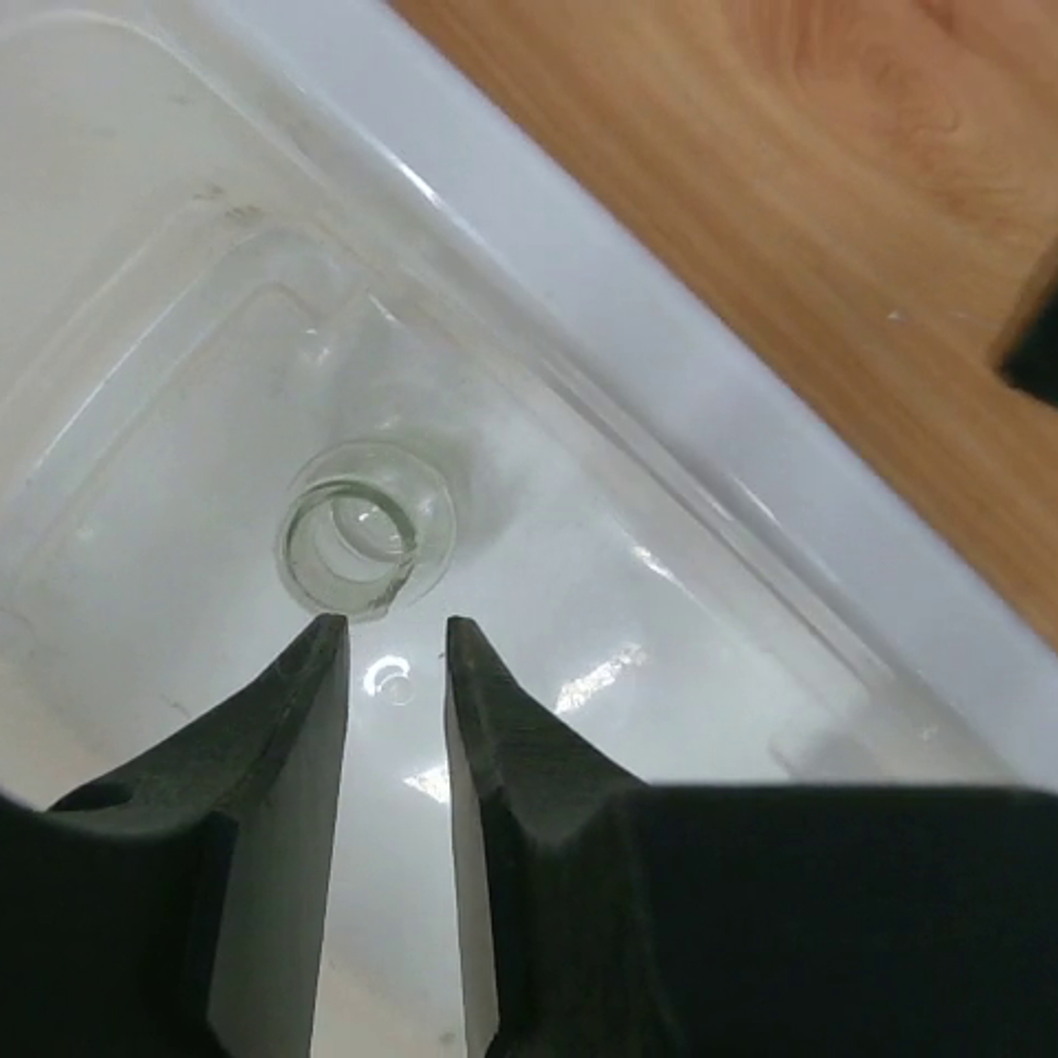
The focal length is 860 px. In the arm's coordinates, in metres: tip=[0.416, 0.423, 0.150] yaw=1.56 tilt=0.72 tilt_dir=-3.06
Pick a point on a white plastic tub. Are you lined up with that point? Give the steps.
White plastic tub: pixel (137, 254)
Going straight down, the gripper lands at: (442, 525)
Gap right in the image ≈ -0.090 m
Gap up in the image ≈ 0.083 m
Image right, in the arm's axes = (cos(yaw), sin(yaw)) = (cos(1.56), sin(1.56)) = (0.011, 1.000)
Image up, in the arm's axes = (-sin(yaw), cos(yaw)) = (-1.000, 0.011)
Move = gap right × image right + gap up × image up = -0.090 × (0.011, 1.000) + 0.083 × (-1.000, 0.011) = (-0.084, -0.089) m
Goal = tip + move = (0.416, 0.423) + (-0.084, -0.089) = (0.332, 0.334) m
Length of the move = √((-0.084)² + (-0.089)²) = 0.122 m
Lined up (within 0.02 m)? 0.122 ≥ 0.02, so no
